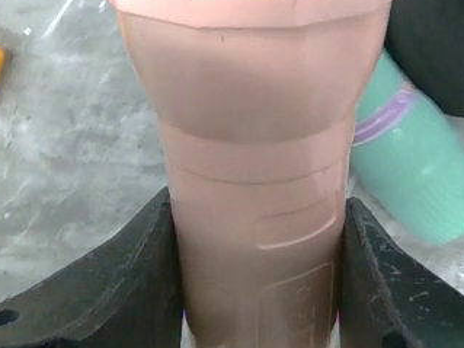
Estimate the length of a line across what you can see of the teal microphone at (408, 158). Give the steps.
Actual span ≈ 4.2 cm
Edge pixels: (372, 193), (447, 122)
Span in the image = sqrt((447 - 372)^2 + (193 - 122)^2) = 103 px
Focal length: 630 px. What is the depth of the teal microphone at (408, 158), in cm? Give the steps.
Distance from the camera = focal length * actual span / span in the image = 630 * 4.2 / 103 = 25.7 cm
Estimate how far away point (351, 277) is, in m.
0.117
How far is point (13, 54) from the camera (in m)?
0.237
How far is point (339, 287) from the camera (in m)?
0.131
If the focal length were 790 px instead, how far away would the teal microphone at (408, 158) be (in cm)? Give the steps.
Distance from the camera = focal length * actual span / span in the image = 790 * 4.2 / 103 = 32.2 cm
